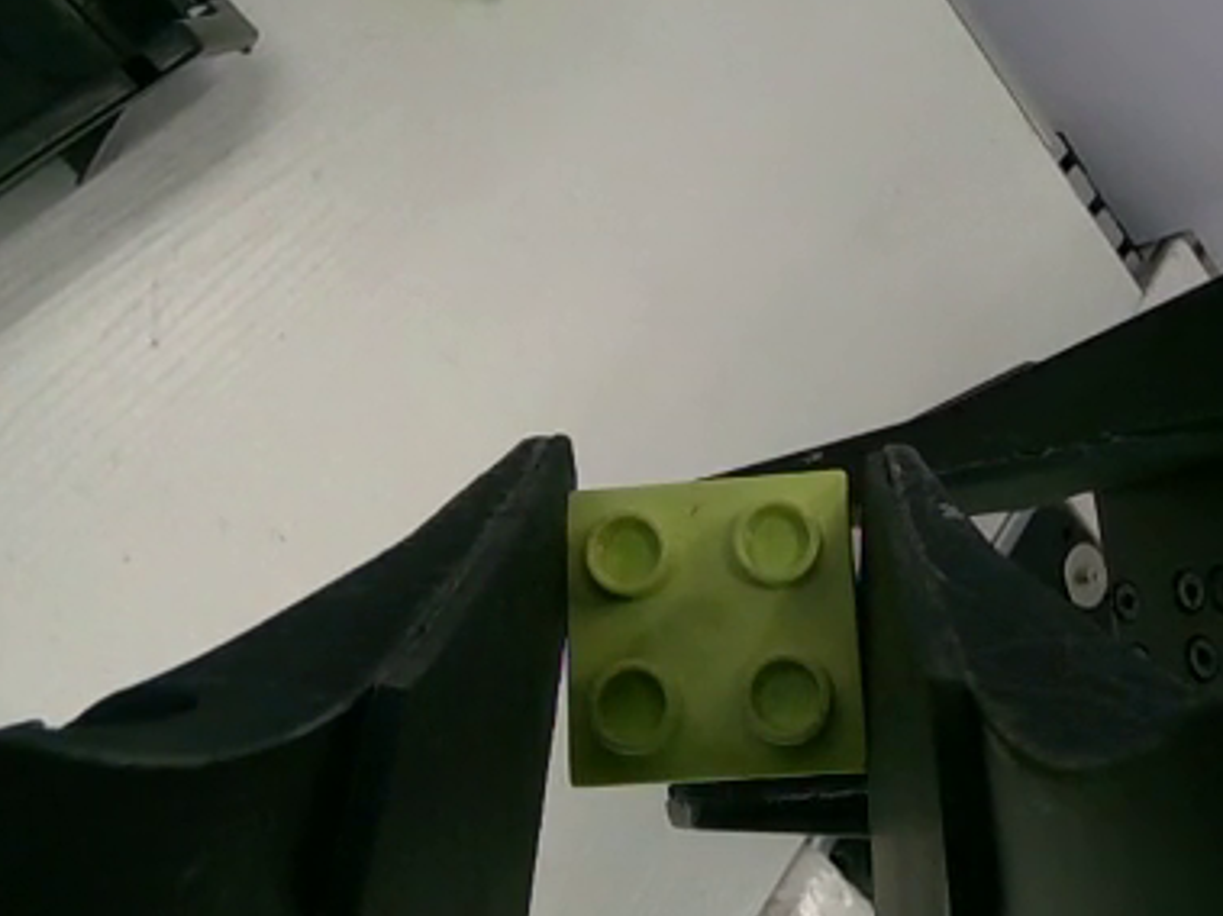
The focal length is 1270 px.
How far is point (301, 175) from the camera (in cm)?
40.7
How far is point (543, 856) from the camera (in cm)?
41.2
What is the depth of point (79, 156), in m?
0.345
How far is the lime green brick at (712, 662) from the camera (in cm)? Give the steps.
True span ~ 3.3 cm
Opposite edges: (701, 480), (720, 783)
Span in pixels = sqrt((720 - 701)**2 + (783 - 480)**2) = 304 px
Distance from the camera = focal length * true span / span in pixels = 1270 * 3.3 / 304 = 13.8 cm
